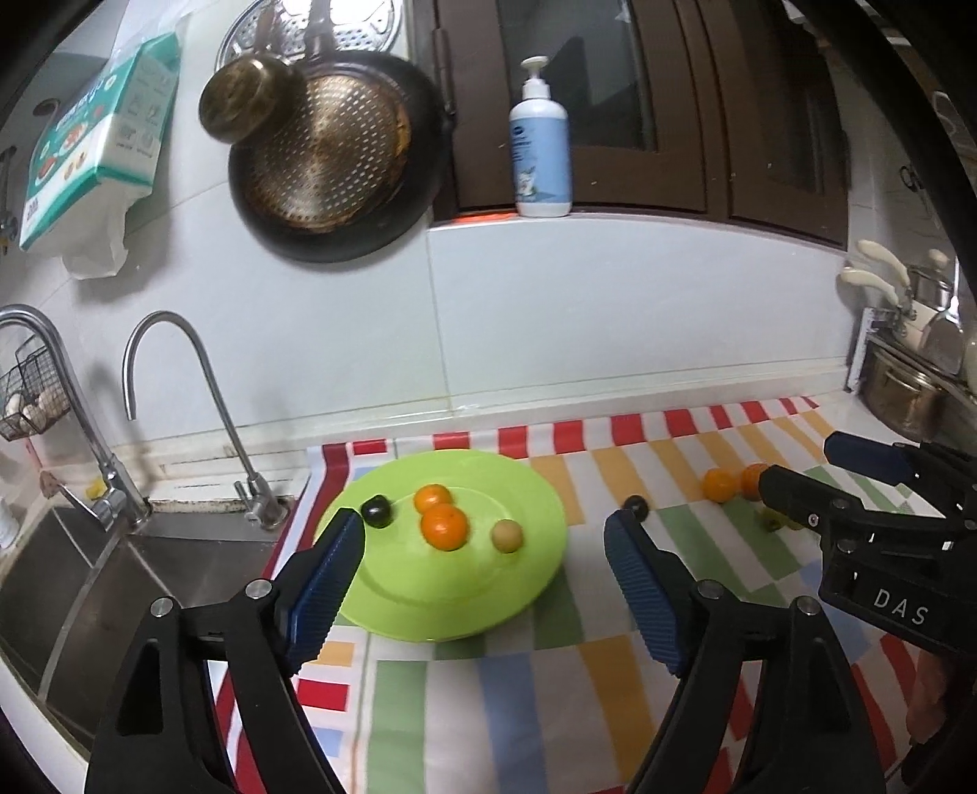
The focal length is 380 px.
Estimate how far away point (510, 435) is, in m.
0.423
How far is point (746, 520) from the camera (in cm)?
28.4
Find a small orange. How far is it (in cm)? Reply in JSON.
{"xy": [443, 524], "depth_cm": 28.6}
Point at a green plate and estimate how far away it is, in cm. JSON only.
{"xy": [412, 591], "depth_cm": 26.5}
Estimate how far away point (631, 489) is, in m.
0.346
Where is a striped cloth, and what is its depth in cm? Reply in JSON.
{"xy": [554, 701], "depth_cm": 18.1}
